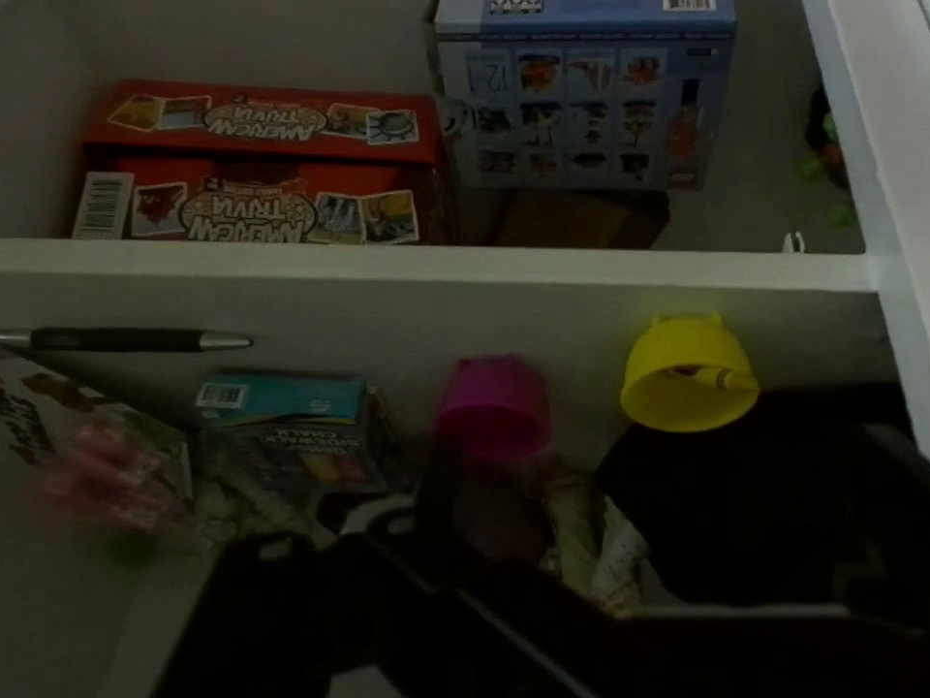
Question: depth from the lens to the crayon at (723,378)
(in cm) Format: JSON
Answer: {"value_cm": 29.7}

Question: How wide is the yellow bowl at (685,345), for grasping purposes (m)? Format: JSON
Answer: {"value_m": 0.055}

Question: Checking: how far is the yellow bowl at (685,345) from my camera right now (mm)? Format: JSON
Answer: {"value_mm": 302}

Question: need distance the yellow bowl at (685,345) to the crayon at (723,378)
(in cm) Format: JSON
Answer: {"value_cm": 2.1}

